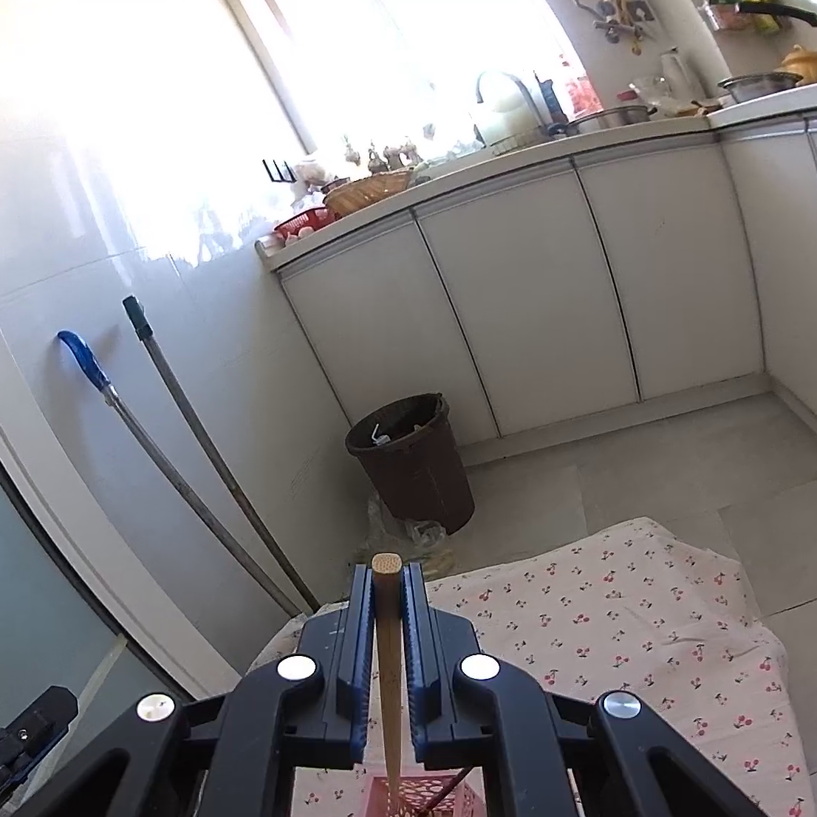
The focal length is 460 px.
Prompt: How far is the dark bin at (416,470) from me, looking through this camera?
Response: 101.4 cm

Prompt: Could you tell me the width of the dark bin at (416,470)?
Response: 21.4 cm

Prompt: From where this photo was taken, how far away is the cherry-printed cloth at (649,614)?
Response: 40.1 cm

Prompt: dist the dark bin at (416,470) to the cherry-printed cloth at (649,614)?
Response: 66.4 cm

